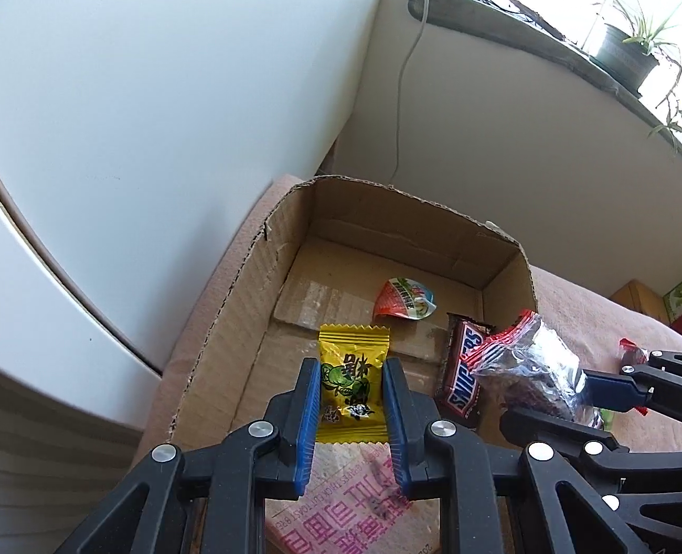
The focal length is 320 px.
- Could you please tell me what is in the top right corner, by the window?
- A potted plant
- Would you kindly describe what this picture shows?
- A gripper holds a yellow snack packet over an open cardboard box containing a Snickers bar and other items, while another gripper at the right holds a clear plastic bag with red edges.
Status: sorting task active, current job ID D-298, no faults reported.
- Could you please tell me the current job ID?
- D-298
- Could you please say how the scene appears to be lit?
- Bright daylight comes in from the upper right.
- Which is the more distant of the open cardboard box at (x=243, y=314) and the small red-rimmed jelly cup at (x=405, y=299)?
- the small red-rimmed jelly cup
